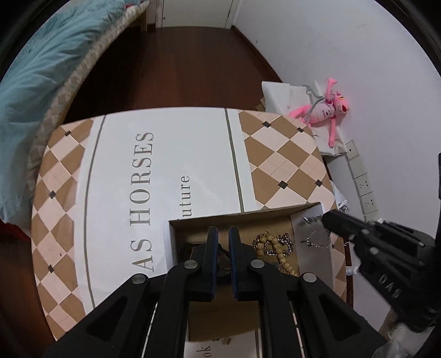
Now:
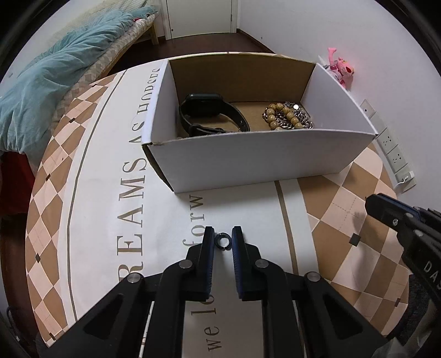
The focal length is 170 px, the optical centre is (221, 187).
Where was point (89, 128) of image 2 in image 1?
[79, 225]
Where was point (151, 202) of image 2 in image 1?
hidden
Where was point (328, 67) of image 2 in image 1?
[323, 99]
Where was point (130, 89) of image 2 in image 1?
[113, 170]
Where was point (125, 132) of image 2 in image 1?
[125, 250]
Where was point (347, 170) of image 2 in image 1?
hidden
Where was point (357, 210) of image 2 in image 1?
hidden
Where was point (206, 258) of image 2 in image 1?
on the gripper
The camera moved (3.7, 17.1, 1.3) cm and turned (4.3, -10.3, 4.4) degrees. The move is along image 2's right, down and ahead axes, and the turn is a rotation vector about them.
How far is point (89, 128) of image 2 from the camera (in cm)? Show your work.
Match in image 1: (79, 225)
Lens distortion: too large to triangulate
Depth by eye ~ 18.7 cm
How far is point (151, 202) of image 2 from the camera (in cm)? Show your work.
Match in image 1: hidden, so can't triangulate
Depth by eye ~ 14.2 cm
